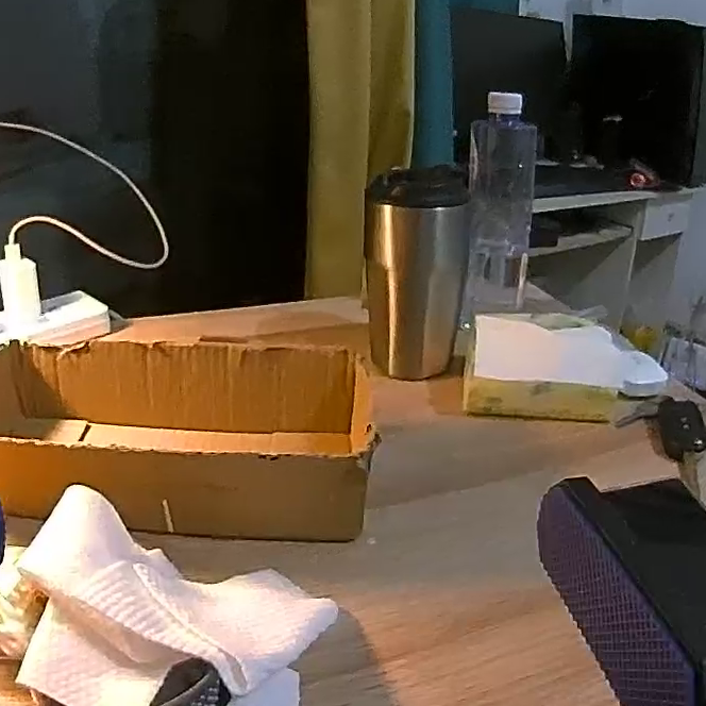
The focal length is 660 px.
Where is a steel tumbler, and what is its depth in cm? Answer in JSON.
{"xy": [418, 207], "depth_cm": 48.5}
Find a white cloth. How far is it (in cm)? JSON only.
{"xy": [122, 616], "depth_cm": 23.3}
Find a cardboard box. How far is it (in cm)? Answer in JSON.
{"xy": [182, 409], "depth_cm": 46.5}
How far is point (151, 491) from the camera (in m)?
0.347
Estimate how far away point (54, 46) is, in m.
0.963
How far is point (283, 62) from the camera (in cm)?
117.1
